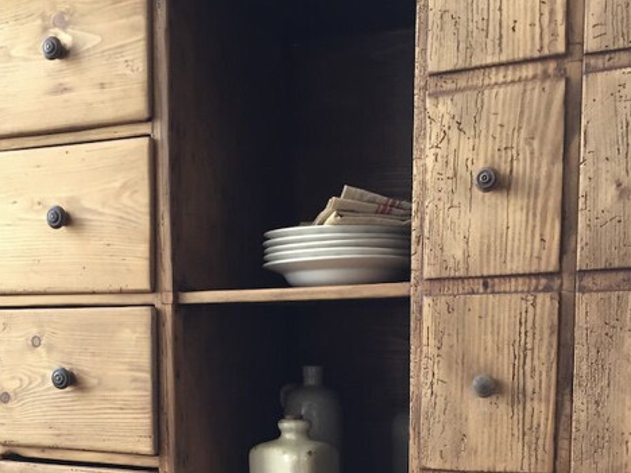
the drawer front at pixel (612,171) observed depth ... 1.67 metres
